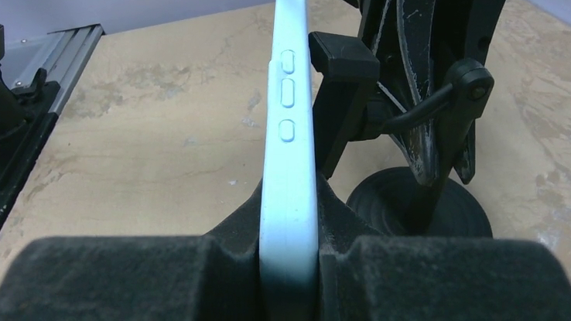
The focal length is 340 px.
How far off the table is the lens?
252 mm
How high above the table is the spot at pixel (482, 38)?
148 mm
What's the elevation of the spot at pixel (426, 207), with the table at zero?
51 mm
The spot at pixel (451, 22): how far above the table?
155 mm
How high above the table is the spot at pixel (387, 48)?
138 mm
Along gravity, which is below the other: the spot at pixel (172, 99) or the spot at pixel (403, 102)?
the spot at pixel (172, 99)
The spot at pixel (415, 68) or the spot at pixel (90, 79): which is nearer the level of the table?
the spot at pixel (90, 79)
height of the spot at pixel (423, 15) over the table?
165 mm
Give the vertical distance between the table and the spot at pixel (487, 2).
167 mm
